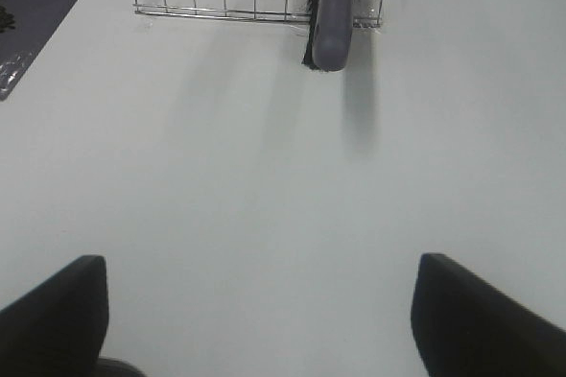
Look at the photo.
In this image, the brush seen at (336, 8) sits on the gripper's right.
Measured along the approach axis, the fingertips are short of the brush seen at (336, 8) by 28 cm.
